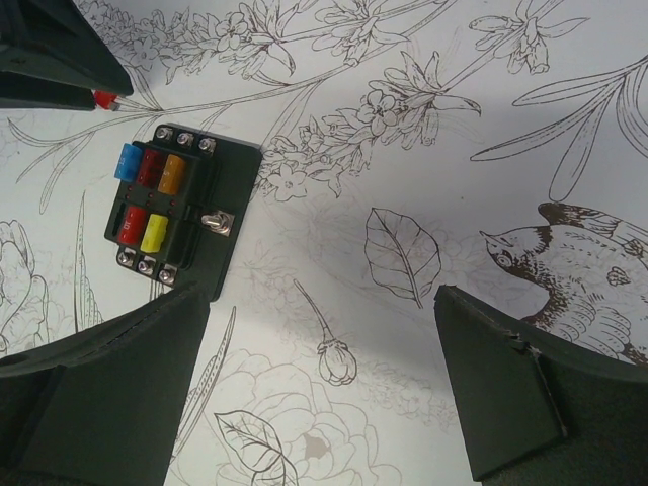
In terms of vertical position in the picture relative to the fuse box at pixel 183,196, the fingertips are further down.
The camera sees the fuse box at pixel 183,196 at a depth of 20 centimeters.
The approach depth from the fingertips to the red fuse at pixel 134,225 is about 5 centimeters.
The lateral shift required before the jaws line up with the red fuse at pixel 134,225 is 9 centimeters left.
